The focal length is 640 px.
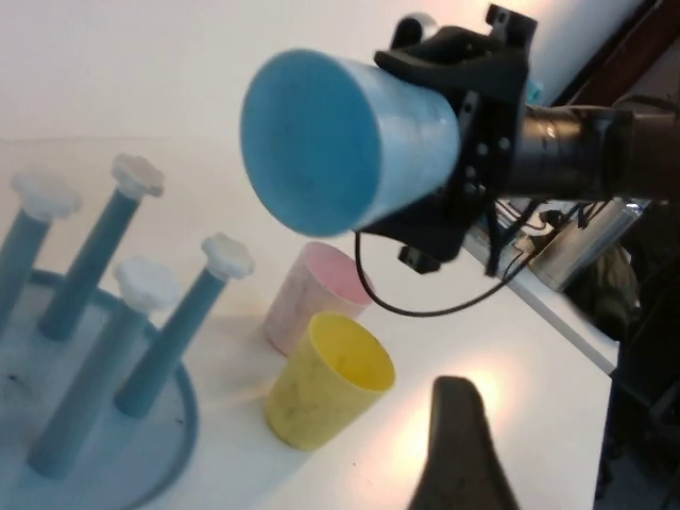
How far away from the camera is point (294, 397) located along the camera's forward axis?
48.4 centimetres

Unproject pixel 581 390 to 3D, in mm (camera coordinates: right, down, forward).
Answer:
(398, 206, 1046)

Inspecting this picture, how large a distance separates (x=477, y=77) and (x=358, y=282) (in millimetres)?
325

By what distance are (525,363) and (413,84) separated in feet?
2.603

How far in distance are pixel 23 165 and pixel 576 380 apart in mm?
875

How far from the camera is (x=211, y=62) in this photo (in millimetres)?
858

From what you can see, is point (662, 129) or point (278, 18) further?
point (278, 18)

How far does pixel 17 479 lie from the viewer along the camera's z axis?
352 mm

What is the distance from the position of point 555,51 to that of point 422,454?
1460 millimetres

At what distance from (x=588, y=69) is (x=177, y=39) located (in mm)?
1767

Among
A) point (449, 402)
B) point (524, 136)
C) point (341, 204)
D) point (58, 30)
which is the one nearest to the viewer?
point (449, 402)

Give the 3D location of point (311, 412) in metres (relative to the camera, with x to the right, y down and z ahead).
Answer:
(-0.018, 0.111, 0.479)

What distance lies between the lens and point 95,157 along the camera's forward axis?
0.751 meters

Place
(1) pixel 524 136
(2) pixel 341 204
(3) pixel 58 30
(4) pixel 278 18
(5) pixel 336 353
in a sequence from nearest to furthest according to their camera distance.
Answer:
(2) pixel 341 204 < (1) pixel 524 136 < (5) pixel 336 353 < (3) pixel 58 30 < (4) pixel 278 18

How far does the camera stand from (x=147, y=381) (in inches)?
16.35

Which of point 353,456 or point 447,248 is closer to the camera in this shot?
point 447,248

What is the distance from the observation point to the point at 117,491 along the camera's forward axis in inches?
15.62

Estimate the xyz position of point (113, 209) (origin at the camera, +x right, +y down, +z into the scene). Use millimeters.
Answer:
(-135, -33, 392)

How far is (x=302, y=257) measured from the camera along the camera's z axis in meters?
0.585

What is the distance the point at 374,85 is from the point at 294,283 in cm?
36.0

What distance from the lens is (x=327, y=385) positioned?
0.464 metres

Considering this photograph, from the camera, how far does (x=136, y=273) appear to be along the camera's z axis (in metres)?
0.324

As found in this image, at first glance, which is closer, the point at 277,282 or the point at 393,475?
the point at 393,475
